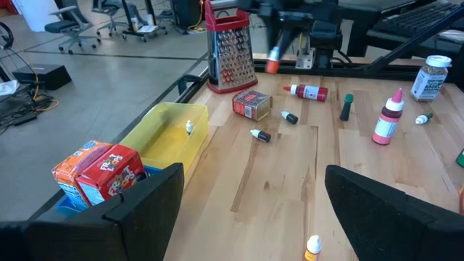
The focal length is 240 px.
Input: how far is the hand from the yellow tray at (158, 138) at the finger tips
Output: 16.4 in
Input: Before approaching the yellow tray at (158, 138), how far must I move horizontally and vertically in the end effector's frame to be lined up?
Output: 6.7 in to the left, 4.8 in down
